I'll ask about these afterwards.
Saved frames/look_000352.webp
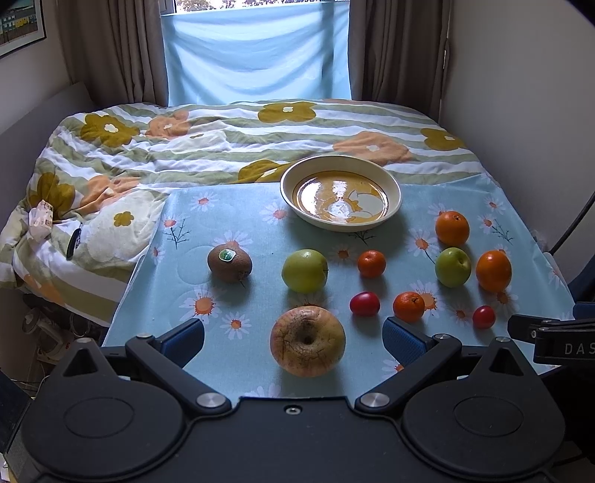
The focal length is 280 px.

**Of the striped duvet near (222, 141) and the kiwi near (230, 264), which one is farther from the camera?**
striped duvet

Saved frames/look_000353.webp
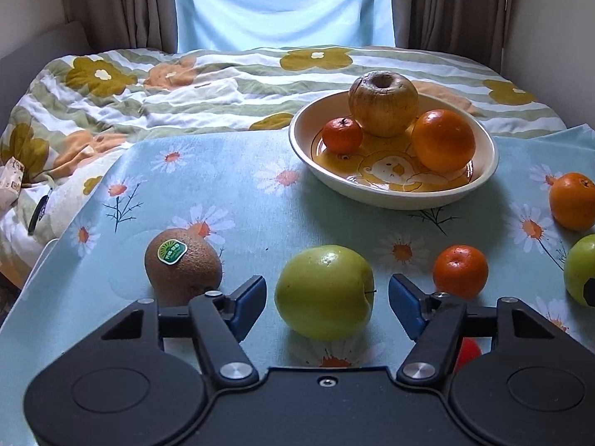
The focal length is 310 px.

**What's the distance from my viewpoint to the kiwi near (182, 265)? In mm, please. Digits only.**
170

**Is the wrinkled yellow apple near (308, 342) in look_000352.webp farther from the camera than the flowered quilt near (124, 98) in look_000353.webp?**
nope

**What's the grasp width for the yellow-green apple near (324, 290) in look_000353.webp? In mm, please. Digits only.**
47

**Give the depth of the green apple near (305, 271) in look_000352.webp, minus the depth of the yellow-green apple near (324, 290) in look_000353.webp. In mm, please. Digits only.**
177

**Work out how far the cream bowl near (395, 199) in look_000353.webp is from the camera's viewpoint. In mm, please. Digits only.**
217

